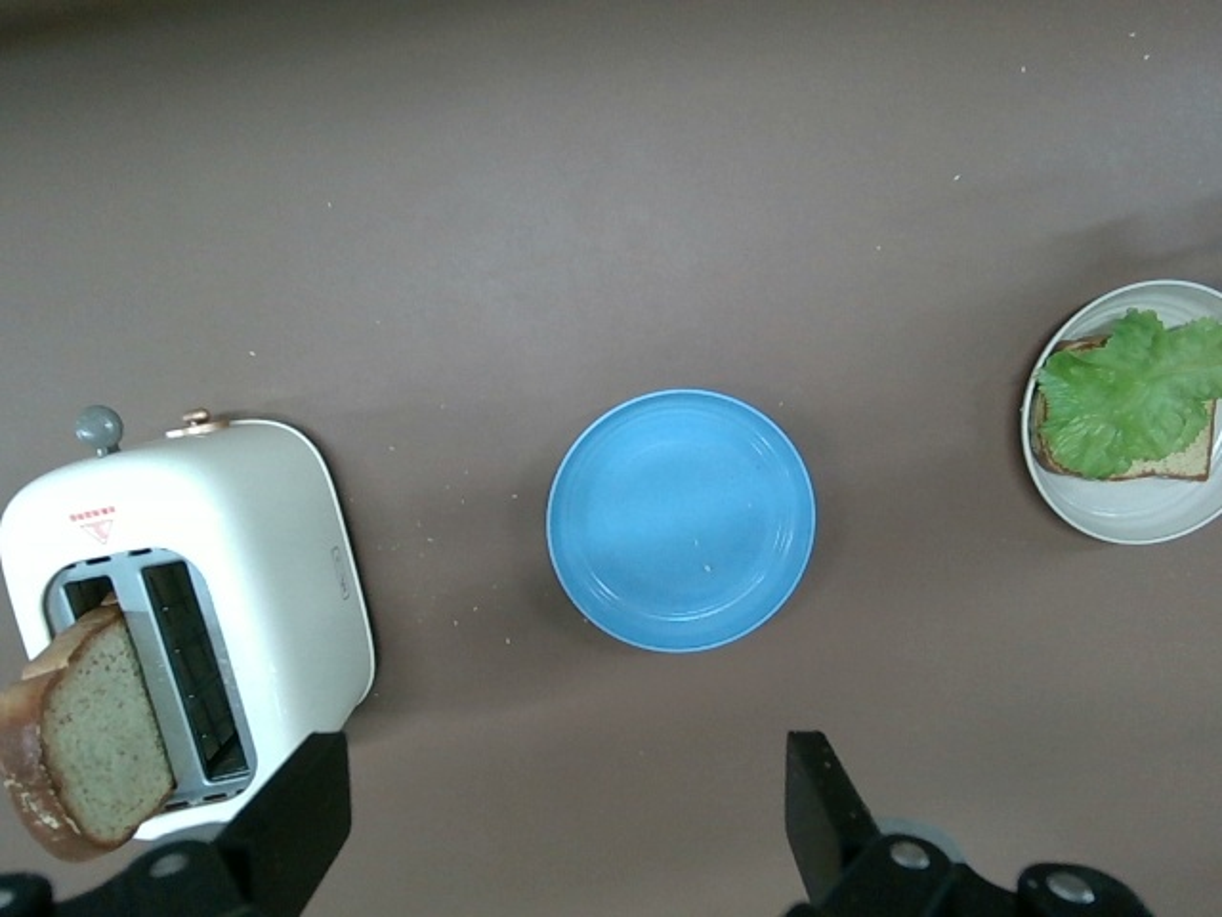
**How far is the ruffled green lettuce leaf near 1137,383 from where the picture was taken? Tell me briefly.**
Estimated at 531 millimeters.

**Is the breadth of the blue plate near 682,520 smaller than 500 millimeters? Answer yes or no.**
yes

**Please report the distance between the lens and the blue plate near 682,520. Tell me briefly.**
It's about 560 millimeters away.

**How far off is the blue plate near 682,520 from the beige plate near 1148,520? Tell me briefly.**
Straight line: 363 millimeters.

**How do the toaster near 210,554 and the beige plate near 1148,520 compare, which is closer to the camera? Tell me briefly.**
The toaster is nearer.

